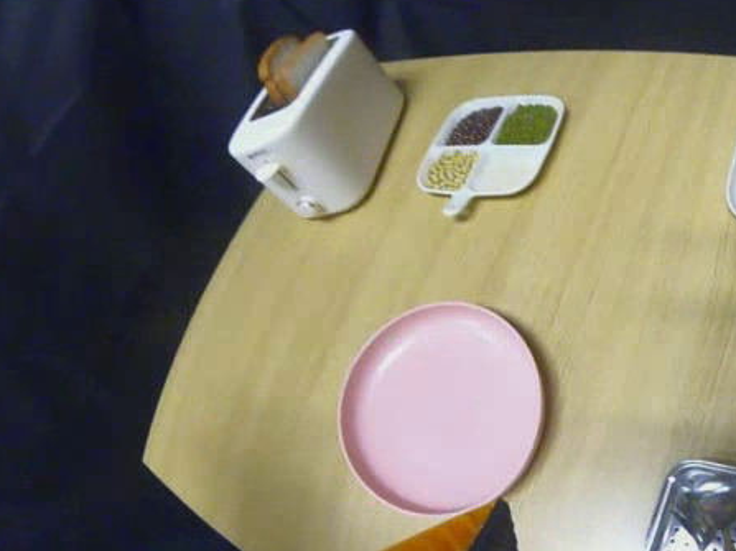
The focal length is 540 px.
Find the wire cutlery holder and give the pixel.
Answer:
(713,533)

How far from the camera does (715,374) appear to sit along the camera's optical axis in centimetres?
31.7

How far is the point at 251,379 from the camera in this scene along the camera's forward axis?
0.597 metres

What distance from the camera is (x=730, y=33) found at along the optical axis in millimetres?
496

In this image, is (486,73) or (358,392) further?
(486,73)

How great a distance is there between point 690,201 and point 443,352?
0.860 feet

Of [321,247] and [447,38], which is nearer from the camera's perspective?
[321,247]

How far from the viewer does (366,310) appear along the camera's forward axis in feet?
1.783

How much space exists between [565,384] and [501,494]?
11.1 centimetres

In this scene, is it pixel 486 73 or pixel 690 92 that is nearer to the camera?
pixel 690 92

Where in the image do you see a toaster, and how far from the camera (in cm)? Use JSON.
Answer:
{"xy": [318, 127], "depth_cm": 55.8}

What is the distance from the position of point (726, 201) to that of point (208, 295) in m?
0.634

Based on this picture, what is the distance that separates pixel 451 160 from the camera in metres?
0.564

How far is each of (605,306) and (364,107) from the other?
0.391 meters

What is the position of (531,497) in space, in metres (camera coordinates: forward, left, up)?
(0.358, -0.107, -0.189)

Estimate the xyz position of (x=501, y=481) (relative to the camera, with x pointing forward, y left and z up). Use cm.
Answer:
(37.1, -8.8, -17.6)

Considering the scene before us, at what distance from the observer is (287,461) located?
1.691 feet

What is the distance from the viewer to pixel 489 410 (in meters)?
0.408

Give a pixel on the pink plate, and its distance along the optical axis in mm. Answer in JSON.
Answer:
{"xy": [442, 407], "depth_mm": 434}

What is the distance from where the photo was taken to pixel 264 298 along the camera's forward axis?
649 millimetres
